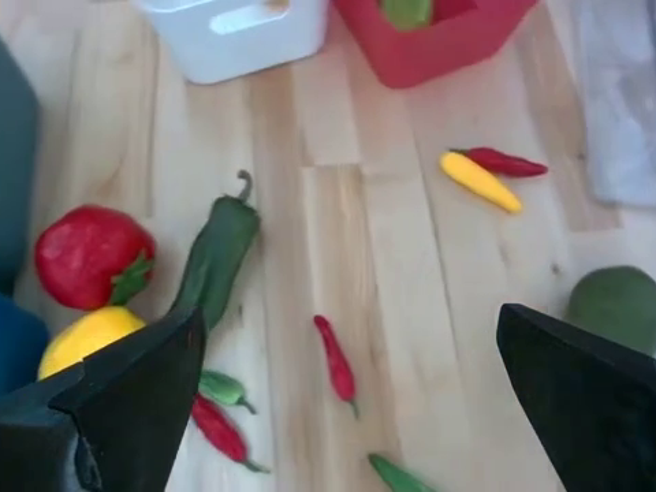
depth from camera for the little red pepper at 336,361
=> approximately 0.275 meters
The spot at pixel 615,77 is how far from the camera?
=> approximately 0.360 meters
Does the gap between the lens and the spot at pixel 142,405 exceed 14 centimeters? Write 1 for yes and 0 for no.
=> 0
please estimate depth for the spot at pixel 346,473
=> approximately 0.263 meters
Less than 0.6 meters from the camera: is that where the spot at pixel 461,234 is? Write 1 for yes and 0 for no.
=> 1
